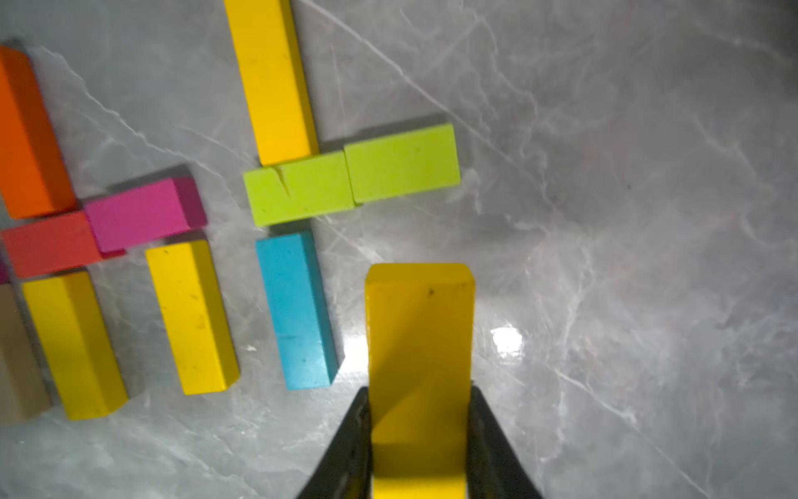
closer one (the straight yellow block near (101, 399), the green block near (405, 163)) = The green block.
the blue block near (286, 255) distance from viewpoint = 16.2 cm.
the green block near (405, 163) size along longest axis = 5.9 cm.
